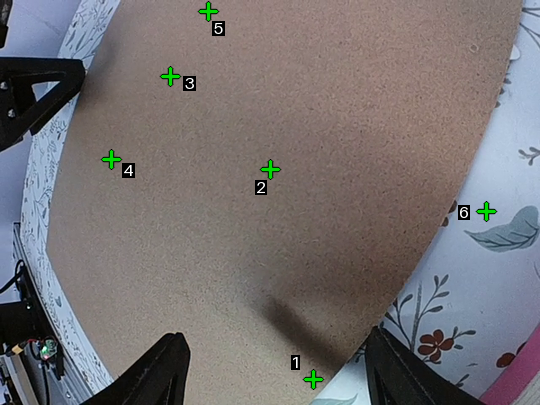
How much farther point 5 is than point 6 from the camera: 6.7 cm.
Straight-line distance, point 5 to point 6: 17.4 cm.
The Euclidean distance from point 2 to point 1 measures 9.2 cm.
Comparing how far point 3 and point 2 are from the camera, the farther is point 3.
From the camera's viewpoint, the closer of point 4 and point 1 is point 1.
